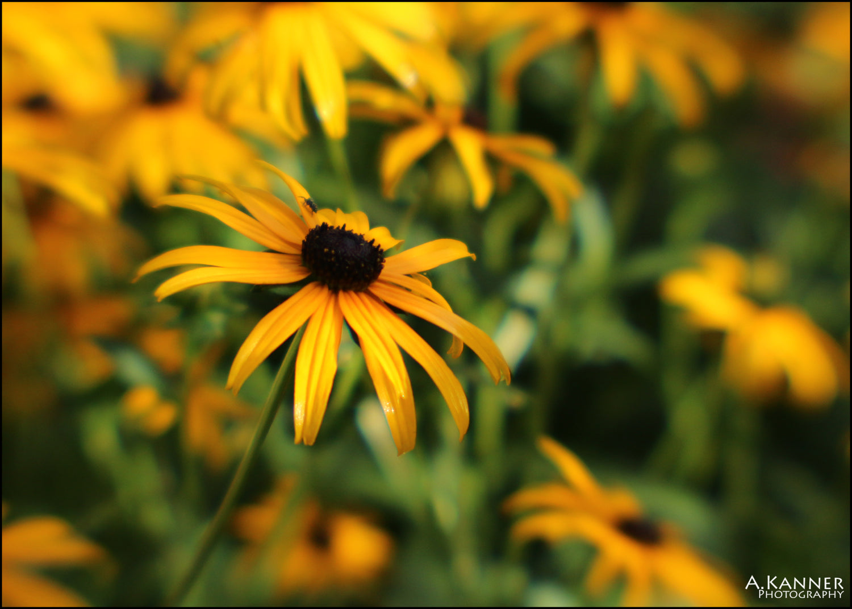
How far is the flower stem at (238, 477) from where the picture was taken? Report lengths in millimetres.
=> 182 mm.
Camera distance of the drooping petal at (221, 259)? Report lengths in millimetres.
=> 187 mm.
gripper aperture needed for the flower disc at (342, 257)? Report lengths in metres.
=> 0.017 m.
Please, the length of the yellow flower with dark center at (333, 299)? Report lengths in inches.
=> 3.1 in.
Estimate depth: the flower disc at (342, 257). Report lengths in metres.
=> 0.192 m.
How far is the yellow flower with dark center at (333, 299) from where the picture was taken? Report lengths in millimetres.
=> 195 mm.
